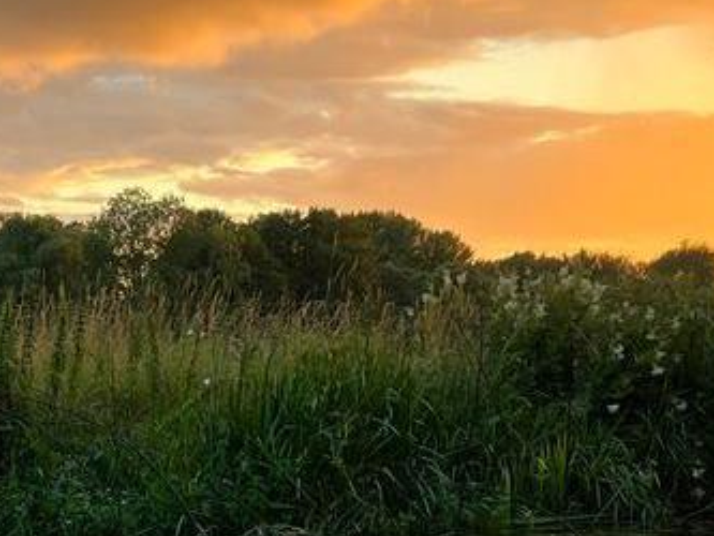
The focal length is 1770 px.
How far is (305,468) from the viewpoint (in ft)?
56.0

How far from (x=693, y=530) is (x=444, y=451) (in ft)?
8.33

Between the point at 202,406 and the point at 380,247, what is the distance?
33768 millimetres

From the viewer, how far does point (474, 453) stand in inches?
719

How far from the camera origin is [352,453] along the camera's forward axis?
17.5 metres

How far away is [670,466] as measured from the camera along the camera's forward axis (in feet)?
62.8

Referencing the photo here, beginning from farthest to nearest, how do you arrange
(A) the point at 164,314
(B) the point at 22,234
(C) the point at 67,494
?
(B) the point at 22,234 > (A) the point at 164,314 > (C) the point at 67,494

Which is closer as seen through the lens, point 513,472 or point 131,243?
point 513,472

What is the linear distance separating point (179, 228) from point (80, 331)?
94.7 ft

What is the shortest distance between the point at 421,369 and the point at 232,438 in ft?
7.84

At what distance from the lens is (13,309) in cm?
2079

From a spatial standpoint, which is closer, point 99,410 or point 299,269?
point 99,410

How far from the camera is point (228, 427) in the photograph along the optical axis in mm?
17563

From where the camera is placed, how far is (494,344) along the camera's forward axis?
1944 centimetres

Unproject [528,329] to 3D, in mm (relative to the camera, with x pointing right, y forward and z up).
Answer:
(1845, 19442, -670)

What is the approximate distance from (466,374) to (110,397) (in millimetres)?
3826

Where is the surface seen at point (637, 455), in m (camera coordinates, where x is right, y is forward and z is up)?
(2.96, 19.03, -2.00)

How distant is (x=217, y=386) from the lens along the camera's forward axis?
1811cm

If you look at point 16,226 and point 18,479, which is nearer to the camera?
point 18,479

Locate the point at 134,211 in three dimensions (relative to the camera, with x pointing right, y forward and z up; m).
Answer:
(-6.45, 51.09, 1.65)

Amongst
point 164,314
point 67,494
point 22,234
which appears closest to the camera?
point 67,494

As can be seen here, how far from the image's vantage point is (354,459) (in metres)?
17.4

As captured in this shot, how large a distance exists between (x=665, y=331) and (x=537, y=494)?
2888 millimetres
